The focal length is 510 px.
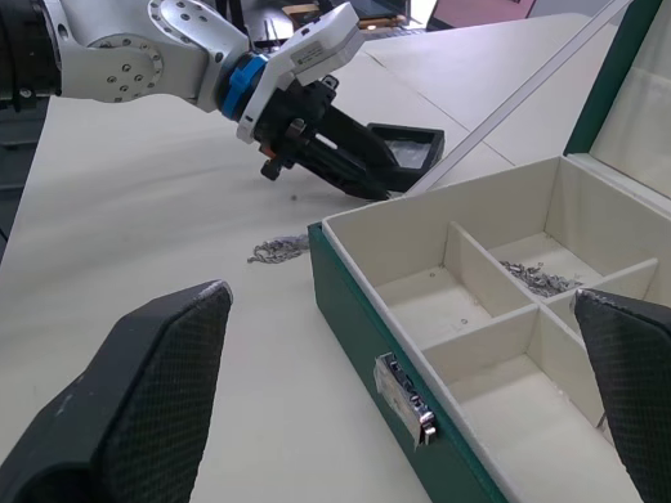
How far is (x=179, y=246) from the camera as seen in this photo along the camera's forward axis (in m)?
0.353

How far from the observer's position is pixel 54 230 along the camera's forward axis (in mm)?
378

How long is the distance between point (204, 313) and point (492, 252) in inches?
10.05

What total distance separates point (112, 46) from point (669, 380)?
337mm

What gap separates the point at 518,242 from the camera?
1.045 ft

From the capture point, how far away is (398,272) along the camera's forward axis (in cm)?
29.7

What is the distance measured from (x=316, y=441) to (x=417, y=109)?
0.387 metres

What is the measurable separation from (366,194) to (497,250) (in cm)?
11.1

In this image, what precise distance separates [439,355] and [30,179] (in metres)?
0.395

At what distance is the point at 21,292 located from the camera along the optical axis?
0.326 m

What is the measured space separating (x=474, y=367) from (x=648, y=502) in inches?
6.58

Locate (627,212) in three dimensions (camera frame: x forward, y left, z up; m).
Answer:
(0.266, -0.160, 0.021)

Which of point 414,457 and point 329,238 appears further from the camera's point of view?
point 329,238

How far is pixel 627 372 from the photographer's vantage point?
0.080 m

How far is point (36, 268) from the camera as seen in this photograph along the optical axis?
13.55 inches

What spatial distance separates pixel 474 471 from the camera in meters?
0.153

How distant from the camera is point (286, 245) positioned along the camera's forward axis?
1.122ft

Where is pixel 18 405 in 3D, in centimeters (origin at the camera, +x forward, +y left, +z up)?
(25.5, 15.7, -7.7)

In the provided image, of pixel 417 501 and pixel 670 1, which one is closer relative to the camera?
pixel 417 501

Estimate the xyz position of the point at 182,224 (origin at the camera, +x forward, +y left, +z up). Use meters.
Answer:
(0.374, 0.111, 0.019)

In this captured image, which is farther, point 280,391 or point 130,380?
point 280,391

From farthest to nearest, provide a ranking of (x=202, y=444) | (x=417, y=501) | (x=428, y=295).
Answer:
(x=428, y=295) > (x=417, y=501) > (x=202, y=444)

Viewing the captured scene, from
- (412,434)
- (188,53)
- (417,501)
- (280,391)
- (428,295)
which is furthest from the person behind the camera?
(188,53)
